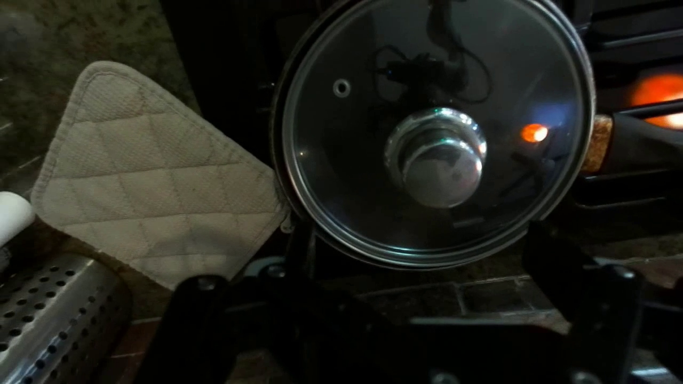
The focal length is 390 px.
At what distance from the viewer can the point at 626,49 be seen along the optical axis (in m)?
0.295

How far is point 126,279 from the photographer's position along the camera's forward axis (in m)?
0.440

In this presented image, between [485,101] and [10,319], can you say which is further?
[10,319]

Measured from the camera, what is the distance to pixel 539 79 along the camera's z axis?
222mm

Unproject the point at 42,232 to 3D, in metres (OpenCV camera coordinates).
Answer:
(-0.313, 0.039, 0.406)

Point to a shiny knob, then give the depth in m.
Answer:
(443, 173), 0.205 m

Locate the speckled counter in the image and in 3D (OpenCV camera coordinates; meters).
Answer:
[122,37], at (-0.175, -0.124, 0.310)

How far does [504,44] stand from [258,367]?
35.9cm

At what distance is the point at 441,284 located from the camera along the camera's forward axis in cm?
43.5

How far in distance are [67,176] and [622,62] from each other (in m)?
0.481

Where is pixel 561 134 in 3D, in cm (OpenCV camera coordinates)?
(13.2, -3.6, 23.8)

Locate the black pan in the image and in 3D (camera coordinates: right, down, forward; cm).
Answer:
[276,128], at (-4.1, -3.9, 23.5)

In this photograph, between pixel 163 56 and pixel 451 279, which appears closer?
pixel 163 56

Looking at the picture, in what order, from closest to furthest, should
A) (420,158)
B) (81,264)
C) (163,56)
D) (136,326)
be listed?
(420,158) < (163,56) < (81,264) < (136,326)

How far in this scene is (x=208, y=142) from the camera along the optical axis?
0.340 metres

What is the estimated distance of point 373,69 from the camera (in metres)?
0.219

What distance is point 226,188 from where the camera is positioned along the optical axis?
1.185 feet

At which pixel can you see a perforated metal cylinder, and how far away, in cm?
(59, 319), 37.4 cm

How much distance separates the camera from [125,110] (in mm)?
329

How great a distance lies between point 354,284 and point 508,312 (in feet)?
0.529

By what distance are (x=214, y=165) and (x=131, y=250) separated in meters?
0.146

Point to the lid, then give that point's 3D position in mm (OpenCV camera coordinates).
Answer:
(367,176), at (15, -11, 251)
